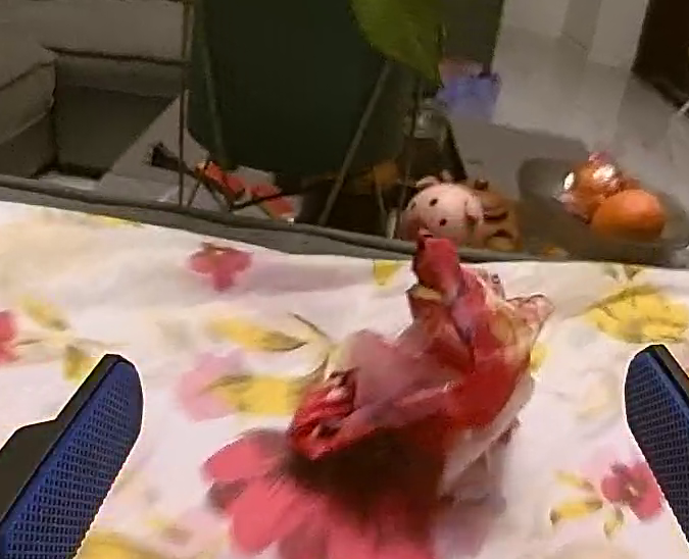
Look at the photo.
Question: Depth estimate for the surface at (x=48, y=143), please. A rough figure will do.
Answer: approximately 128 cm

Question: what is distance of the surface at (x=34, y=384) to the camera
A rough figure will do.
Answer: approximately 22 cm

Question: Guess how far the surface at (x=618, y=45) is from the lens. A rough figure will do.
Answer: approximately 378 cm

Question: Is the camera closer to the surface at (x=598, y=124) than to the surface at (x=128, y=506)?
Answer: no

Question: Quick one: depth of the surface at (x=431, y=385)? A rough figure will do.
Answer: approximately 19 cm

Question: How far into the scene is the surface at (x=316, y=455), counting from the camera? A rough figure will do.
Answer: approximately 20 cm

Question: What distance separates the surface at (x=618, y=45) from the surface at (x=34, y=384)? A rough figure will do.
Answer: approximately 440 cm

